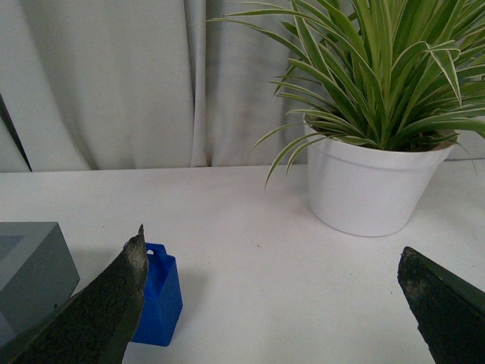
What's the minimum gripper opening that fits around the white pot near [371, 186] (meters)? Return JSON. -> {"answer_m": 0.141}
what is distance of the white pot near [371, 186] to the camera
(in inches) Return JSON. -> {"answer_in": 13.6}
